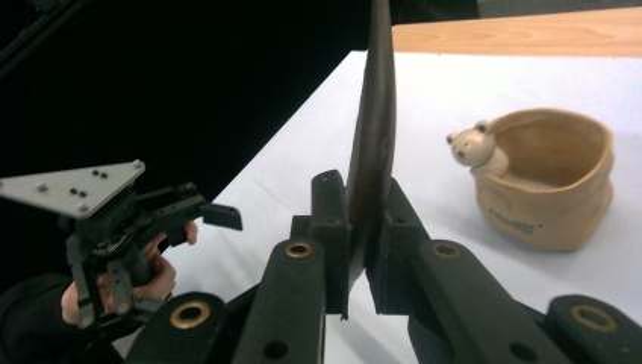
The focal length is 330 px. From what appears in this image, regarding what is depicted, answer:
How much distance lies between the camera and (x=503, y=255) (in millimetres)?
255

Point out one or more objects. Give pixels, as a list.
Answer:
- black spatula (374,114)

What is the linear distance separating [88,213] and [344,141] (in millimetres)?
310

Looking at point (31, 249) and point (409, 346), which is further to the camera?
point (31, 249)

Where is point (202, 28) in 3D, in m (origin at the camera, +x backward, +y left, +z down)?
(-0.991, 0.358, -0.464)

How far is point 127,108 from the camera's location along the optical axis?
3.137ft

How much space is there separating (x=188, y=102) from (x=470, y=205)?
0.968 m

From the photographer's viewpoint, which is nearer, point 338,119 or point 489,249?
point 489,249

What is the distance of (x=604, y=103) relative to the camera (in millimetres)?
282

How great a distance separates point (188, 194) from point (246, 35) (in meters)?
0.906

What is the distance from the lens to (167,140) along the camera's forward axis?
3.432 ft

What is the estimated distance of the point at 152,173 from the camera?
1.057 metres

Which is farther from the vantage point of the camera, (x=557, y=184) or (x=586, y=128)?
(x=557, y=184)

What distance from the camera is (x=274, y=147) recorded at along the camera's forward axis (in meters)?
0.556

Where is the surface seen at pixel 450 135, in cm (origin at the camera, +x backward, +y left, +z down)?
(-23.0, -9.1, -3.2)

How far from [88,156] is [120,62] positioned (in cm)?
28.5

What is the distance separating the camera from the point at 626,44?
32.7 cm

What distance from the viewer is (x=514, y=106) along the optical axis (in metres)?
0.333
